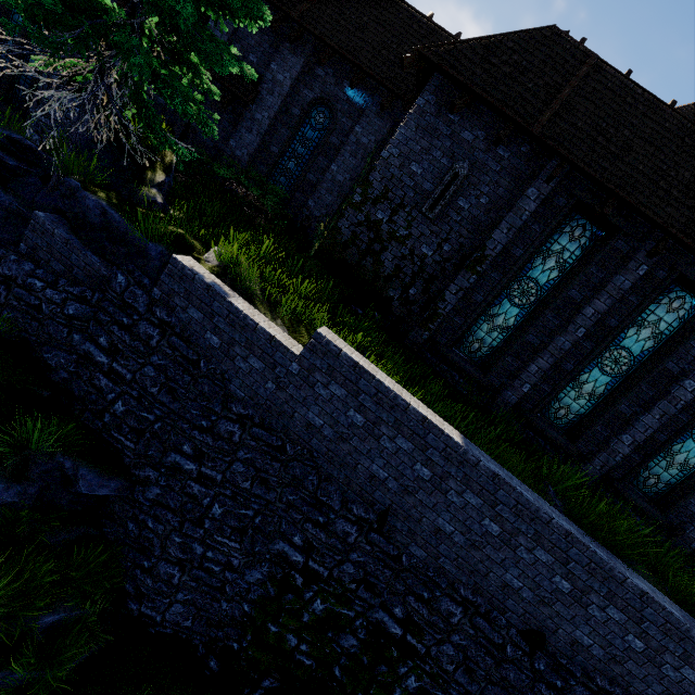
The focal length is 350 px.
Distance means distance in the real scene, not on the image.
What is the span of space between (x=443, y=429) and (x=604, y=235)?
7003 mm

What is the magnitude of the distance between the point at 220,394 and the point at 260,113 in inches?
448

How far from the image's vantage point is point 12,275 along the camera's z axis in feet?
22.8

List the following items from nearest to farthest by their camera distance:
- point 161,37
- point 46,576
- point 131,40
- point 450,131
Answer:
point 46,576 < point 131,40 < point 161,37 < point 450,131

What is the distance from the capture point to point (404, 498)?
248 inches

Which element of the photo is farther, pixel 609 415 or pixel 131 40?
pixel 609 415

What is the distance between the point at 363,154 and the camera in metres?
12.3

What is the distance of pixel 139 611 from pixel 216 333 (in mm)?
5817

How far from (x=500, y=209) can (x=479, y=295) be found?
2.32m

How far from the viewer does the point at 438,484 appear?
6117 mm

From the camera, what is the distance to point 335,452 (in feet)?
21.1

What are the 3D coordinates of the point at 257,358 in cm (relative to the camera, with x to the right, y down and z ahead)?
(-166, 21, 644)

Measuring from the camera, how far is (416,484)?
6203mm

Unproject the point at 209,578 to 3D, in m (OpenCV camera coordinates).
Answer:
(-2.71, 4.51, 6.79)

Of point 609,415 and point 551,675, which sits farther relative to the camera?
point 609,415

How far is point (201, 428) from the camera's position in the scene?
22.4 feet

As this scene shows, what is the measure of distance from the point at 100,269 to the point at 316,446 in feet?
17.9

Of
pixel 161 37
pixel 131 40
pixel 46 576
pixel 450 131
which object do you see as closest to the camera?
pixel 46 576

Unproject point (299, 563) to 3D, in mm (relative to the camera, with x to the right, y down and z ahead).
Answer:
(-921, 4110, 6625)

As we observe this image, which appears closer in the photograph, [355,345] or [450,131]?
[355,345]

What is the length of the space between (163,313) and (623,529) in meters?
9.60

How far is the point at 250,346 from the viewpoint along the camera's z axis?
6426 millimetres

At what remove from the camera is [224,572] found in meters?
6.80
